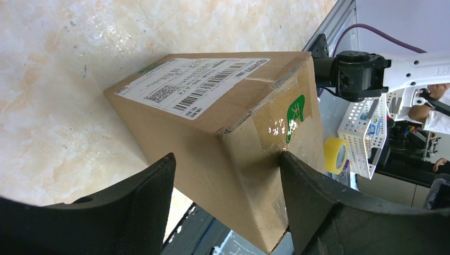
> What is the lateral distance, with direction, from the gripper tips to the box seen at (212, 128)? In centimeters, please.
0.8 to the left
